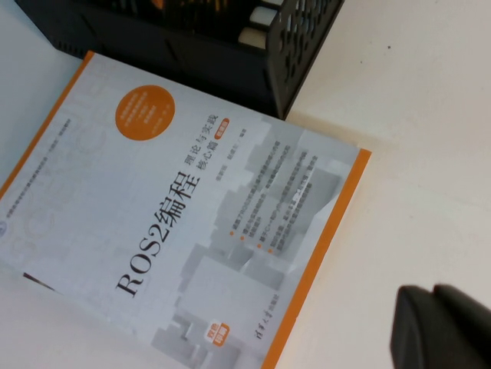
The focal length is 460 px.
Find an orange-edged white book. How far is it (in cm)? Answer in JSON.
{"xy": [192, 223], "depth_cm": 34.3}
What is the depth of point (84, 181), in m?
0.372
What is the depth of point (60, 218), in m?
0.365
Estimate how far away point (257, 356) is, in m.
0.303
